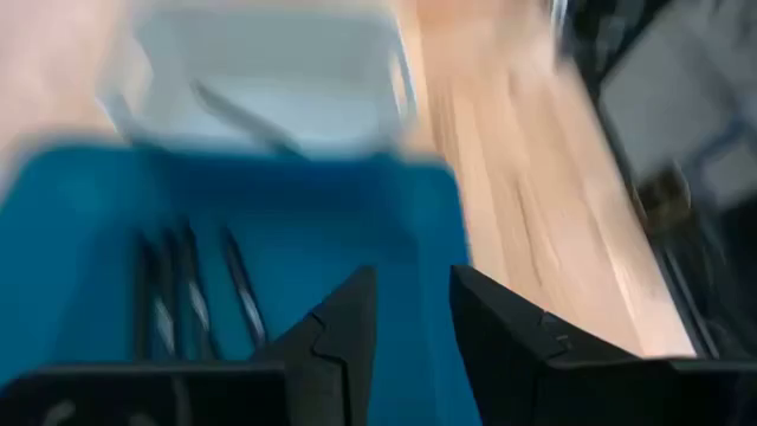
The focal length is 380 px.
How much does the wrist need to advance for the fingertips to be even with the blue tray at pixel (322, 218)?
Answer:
approx. 0.171 metres
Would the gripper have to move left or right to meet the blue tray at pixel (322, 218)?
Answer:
left
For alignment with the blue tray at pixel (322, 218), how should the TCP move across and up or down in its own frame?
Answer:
left by 0.055 metres, then down by 0.043 metres
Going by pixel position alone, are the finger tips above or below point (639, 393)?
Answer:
above
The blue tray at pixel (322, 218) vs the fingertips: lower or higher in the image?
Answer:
higher
